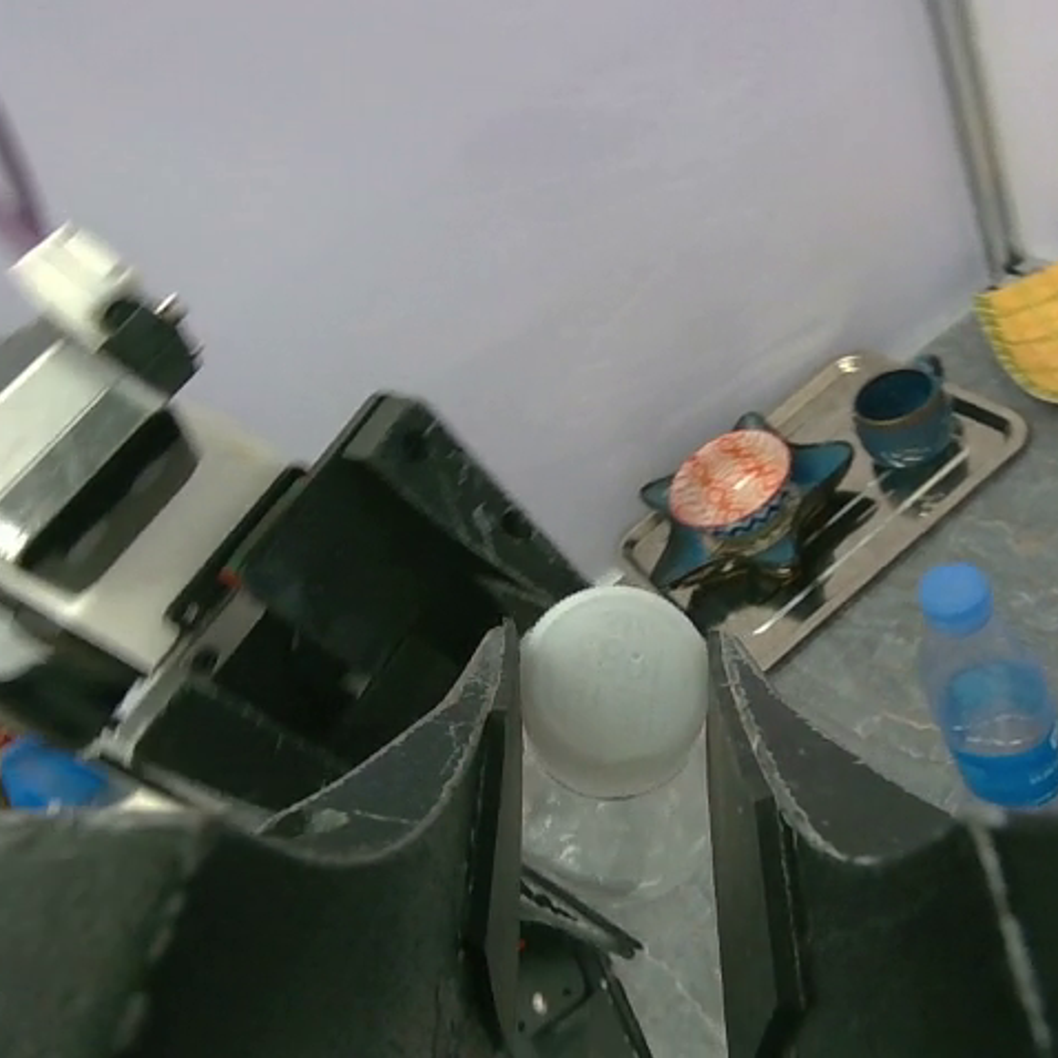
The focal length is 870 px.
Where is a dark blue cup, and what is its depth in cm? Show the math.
Position in the image: (901, 408)
Opposite edges: (856, 432), (951, 400)
Size in the image = √((951 − 856)² + (432 − 400)²) = 100 px
Actual size ≈ 8.3 cm
Depth = focal length × actual size / size in the image = 870 × 8.3 / 100 = 72.2 cm
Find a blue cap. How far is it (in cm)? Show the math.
Position in the image: (957, 598)
Opposite edges: (919, 598), (990, 598)
Size in the image = 990 − 919 = 71 px
Actual size ≈ 3.2 cm
Depth = focal length × actual size / size in the image = 870 × 3.2 / 71 = 39.2 cm
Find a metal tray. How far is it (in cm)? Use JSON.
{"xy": [877, 514], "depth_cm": 76.9}
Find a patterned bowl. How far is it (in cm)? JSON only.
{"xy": [731, 496], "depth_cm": 78.4}
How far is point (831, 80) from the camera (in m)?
0.777
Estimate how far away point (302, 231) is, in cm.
66.1
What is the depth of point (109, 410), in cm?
16.4
